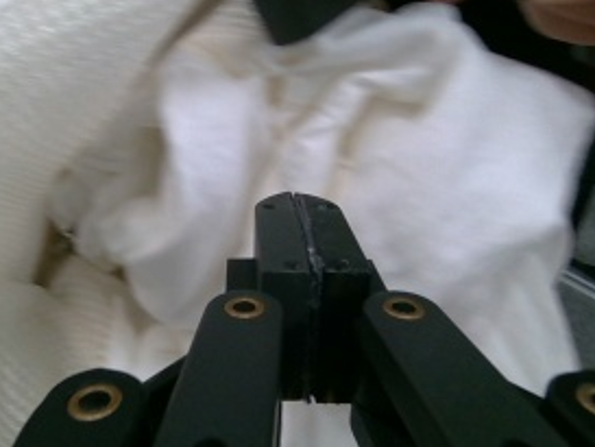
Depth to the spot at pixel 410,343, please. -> 7 cm or so.
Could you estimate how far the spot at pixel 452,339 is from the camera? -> About 7 cm.
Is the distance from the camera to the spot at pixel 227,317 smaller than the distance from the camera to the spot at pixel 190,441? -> No.
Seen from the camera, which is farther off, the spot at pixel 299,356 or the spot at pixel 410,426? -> I'd go with the spot at pixel 299,356.
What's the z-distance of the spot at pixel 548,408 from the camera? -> Looks like 6 cm.
